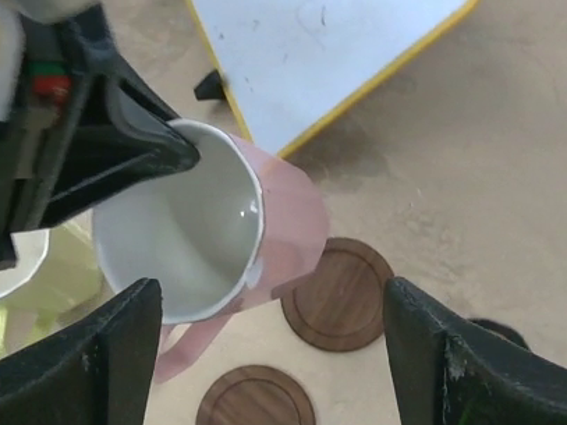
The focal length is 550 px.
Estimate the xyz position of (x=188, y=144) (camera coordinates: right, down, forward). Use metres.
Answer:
(-0.040, -0.029, 0.231)

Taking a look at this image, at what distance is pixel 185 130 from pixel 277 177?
0.043m

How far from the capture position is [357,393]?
40.5cm

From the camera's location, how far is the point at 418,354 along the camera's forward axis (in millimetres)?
113

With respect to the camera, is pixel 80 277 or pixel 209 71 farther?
pixel 209 71

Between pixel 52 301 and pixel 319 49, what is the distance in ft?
0.889

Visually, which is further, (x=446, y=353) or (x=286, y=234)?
(x=286, y=234)

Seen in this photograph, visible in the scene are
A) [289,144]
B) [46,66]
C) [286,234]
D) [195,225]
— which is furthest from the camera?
[289,144]

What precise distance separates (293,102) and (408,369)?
1.094 ft

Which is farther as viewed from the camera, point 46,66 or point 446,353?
point 46,66

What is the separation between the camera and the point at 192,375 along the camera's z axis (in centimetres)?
42.3

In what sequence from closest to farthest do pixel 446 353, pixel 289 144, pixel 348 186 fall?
pixel 446 353, pixel 289 144, pixel 348 186

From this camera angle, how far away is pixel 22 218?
18.6 centimetres

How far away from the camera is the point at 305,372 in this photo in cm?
41.4

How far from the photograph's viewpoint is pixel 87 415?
0.091 meters

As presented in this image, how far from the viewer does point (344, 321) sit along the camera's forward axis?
418 millimetres

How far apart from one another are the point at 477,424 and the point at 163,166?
180mm

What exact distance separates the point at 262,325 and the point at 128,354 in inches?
12.58

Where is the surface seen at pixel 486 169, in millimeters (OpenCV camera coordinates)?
(166, -35, 450)

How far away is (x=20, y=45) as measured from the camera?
0.397ft

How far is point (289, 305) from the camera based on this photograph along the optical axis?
0.427 meters

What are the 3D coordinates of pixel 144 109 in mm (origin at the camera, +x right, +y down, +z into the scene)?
(-54, -40, 211)

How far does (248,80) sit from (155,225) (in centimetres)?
23.3
